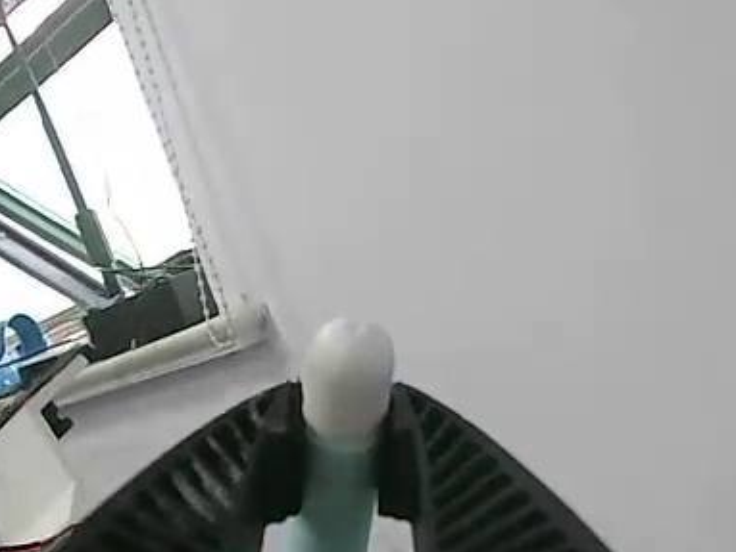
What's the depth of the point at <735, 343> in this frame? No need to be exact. 51 centimetres
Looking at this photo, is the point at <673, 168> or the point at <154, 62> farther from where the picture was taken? The point at <154, 62>
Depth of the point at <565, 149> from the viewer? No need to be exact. 55 centimetres
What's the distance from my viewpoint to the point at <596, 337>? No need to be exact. 57 centimetres
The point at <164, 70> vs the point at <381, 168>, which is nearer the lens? The point at <381, 168>
